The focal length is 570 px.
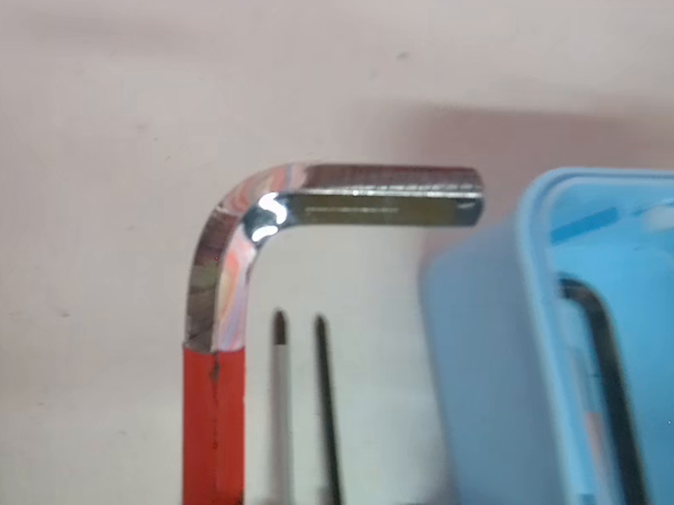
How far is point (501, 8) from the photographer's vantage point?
1.065ft

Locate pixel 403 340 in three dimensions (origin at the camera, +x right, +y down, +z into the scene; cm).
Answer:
(2.4, 3.4, 25.0)

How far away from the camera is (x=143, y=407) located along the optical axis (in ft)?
0.65

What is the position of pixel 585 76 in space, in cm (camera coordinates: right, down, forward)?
(12.3, -8.7, 33.6)

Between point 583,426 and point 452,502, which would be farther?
point 452,502

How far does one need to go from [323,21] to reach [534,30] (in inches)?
4.70

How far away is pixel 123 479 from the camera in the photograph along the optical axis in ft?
0.62

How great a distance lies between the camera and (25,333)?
0.19 meters

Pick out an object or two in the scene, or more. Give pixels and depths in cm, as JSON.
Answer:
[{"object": "red-sleeved hex key", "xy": [214, 438], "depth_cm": 8.9}]

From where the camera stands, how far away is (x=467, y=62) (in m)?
0.30

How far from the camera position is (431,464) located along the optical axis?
24.2cm

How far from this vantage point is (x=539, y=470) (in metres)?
0.19

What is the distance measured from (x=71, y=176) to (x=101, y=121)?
0.03 m

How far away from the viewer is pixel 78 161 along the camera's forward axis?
0.685 ft

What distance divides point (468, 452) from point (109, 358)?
138mm

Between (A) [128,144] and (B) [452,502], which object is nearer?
(A) [128,144]

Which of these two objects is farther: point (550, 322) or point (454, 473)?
point (454, 473)

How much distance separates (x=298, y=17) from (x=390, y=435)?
0.18 m
